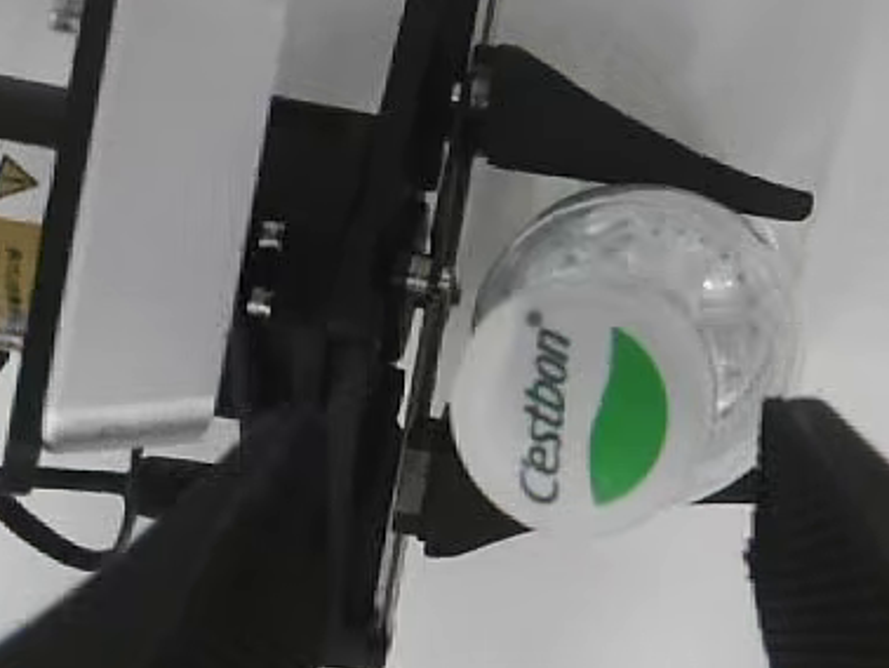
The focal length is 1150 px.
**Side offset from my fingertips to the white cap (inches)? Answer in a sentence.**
The horizontal offset in the image from the tool tip to the white cap is 0.2 in right.

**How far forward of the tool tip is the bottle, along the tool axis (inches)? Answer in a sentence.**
Looking down the gripper's axis, the fingertips are behind the bottle by 0.5 in.

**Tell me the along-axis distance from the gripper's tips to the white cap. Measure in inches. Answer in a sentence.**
In the pointing direction, the distance still to close between the jaws and the white cap is 0.5 in.

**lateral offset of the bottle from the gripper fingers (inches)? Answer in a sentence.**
The TCP must translate sideways to align with the bottle, by 0.4 in right.

